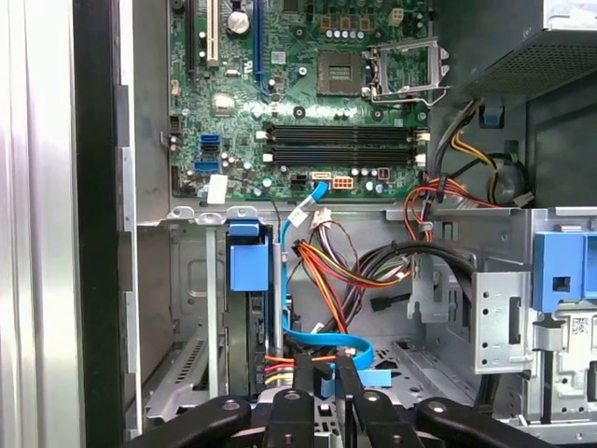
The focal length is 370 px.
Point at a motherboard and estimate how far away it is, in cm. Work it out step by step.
Position in the image: (278, 111)
Edges: (171, 99), (424, 100)
Apparent size = √((424 - 171)² + (100 - 99)²) = 253 px
Real size ≈ 23.4 cm
Distance = focal length × real size / apparent size = 370 × 23.4 / 253 = 34.2 cm
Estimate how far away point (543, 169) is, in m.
0.349
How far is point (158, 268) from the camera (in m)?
0.318
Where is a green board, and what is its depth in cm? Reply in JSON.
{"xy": [225, 103], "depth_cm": 34.2}
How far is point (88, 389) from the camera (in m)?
0.190
